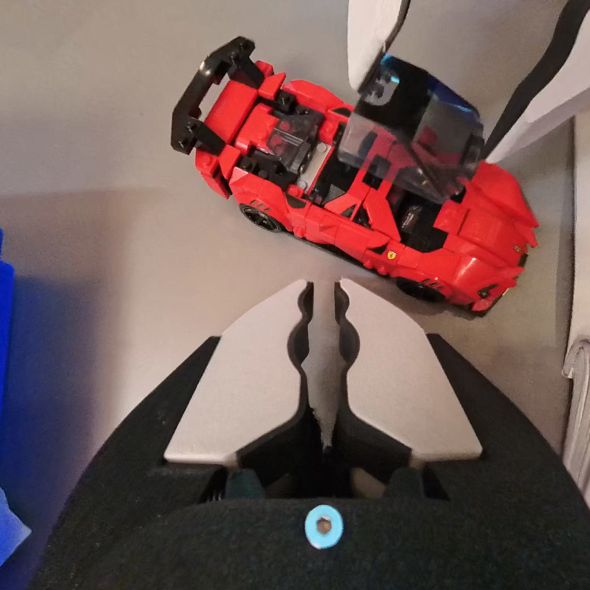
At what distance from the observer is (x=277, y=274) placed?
6.86 inches

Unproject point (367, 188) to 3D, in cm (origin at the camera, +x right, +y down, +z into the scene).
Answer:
(3.4, -4.8, 14.4)

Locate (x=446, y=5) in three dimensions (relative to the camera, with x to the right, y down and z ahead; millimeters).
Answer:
(98, -185, 203)

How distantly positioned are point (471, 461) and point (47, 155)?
0.826 feet

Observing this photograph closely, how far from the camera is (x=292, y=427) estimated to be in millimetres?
69

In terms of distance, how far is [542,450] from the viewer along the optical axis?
0.191 ft

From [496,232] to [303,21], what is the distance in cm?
18.1

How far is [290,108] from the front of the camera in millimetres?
163

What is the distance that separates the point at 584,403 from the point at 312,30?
0.258 metres

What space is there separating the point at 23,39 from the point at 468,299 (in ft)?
0.998

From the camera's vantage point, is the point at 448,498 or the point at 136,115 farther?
the point at 136,115

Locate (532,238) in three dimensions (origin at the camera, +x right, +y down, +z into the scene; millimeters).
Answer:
(117, -27, 147)

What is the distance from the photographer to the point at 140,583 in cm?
4.5

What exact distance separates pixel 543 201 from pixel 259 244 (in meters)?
0.161

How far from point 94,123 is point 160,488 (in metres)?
0.217

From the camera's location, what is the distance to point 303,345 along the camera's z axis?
0.105m

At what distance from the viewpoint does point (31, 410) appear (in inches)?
6.65

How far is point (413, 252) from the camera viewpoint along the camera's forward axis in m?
0.142

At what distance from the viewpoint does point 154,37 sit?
0.700 feet
